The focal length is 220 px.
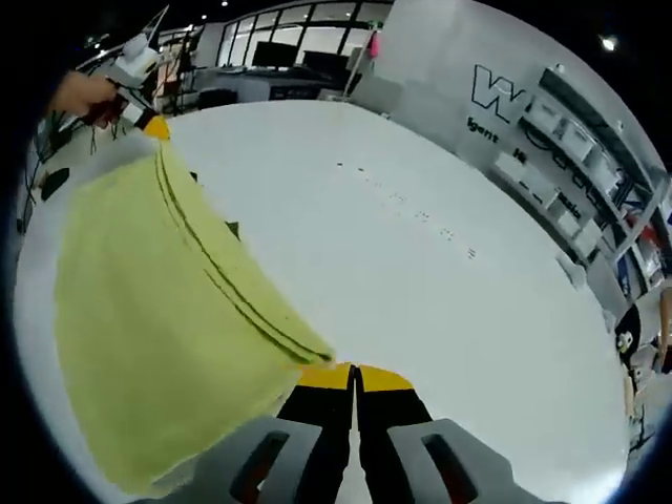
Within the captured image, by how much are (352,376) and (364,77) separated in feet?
8.473

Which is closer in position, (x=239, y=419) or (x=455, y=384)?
(x=239, y=419)

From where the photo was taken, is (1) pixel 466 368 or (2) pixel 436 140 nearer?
(1) pixel 466 368

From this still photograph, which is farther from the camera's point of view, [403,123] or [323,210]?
[403,123]

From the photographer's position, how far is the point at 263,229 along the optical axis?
18.5cm

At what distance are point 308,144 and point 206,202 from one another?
0.224 m

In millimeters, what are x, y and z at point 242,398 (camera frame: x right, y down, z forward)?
(-58, 74, 94)

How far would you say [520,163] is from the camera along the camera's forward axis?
1.255 metres

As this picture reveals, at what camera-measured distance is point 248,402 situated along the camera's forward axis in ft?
0.309

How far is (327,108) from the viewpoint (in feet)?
1.986

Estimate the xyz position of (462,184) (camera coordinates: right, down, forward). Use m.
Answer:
(0.275, -0.188, 0.460)

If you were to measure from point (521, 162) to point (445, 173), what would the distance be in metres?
2.058

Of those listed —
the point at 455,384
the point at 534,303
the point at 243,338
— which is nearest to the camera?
the point at 243,338

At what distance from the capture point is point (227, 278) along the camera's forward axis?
0.138 meters

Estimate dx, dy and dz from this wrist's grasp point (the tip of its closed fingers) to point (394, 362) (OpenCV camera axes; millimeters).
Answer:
(21, 14, 13)

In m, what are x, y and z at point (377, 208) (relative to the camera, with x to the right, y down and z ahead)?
(0.035, -0.064, 0.258)

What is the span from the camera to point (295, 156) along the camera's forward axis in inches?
11.61

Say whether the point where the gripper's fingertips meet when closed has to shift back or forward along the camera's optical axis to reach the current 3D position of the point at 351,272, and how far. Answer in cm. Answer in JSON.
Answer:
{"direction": "forward", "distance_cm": 5.5}

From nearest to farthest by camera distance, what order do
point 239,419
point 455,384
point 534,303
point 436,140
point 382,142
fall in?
point 239,419, point 455,384, point 534,303, point 382,142, point 436,140

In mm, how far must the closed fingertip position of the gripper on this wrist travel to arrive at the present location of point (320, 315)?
41

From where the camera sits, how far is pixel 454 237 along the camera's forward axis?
27.3cm

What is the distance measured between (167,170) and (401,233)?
302 mm

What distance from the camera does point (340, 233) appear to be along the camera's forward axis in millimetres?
210

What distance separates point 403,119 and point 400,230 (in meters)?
1.243

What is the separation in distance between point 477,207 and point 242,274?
43.4 centimetres

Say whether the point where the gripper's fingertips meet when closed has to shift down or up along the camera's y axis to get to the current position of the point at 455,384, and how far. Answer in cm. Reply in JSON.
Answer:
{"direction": "down", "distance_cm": 3.9}

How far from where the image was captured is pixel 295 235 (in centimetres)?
19.1
